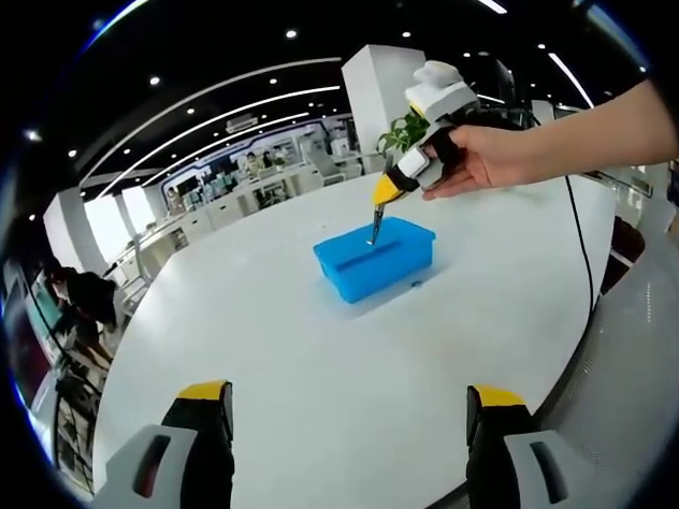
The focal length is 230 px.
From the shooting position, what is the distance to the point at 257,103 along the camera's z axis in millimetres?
3561

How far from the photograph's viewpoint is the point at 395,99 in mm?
2445

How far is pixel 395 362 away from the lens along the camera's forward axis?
8.42 inches

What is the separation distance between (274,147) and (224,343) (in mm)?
5561

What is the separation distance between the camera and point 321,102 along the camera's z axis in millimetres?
4582

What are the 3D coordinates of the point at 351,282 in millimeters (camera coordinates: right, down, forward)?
(16, 37, 296)

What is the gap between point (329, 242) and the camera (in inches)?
15.14

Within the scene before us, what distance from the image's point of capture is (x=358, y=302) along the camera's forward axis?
313 millimetres

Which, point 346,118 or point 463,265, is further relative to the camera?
point 346,118

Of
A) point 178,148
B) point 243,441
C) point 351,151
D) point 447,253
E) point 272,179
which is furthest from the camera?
point 178,148

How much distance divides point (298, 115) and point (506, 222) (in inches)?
215.91

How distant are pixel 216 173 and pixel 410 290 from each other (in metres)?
5.744

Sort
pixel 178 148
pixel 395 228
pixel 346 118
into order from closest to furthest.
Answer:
1. pixel 395 228
2. pixel 178 148
3. pixel 346 118

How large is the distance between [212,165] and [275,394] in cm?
582.7

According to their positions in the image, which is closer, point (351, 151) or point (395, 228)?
point (395, 228)

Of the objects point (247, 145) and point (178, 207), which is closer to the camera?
point (178, 207)

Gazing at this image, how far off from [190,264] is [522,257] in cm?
92.0

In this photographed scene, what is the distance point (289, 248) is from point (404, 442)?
1.563 ft

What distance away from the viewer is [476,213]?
1.575 ft

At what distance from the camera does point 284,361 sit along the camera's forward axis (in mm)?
250

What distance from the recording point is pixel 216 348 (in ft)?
0.961

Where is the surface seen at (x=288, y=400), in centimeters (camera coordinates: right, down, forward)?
(-5.6, 15.3, 20.1)

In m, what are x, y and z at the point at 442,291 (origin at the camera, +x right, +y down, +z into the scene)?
(0.141, 0.049, 0.287)
